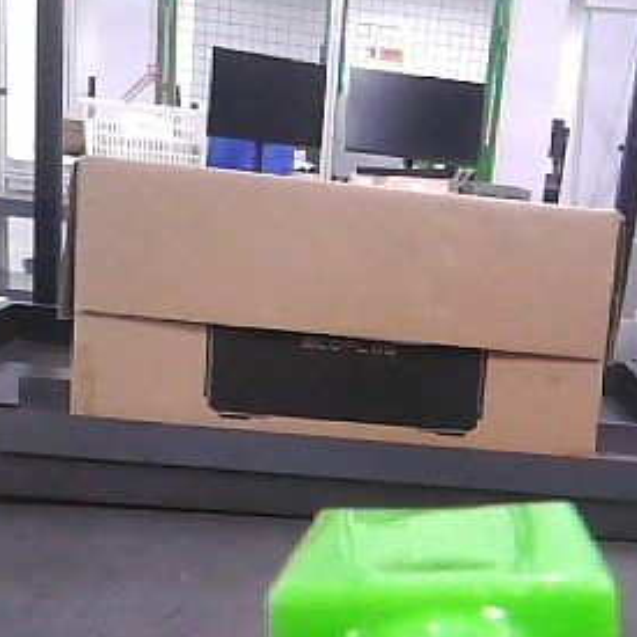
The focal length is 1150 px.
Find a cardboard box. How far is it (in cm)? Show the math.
Pixel: (286, 304)
Endpoints: (75, 285), (605, 333)
Size in the image = sqrt((605 - 75)^2 + (333 - 285)^2) = 532 px
Physical size: about 44.1 cm
Distance = focal length * physical size / size in the image = 1150 * 44.1 / 532 = 95.3 cm
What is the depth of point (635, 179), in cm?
189.2
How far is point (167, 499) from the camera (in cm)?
97.3
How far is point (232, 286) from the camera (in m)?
0.946
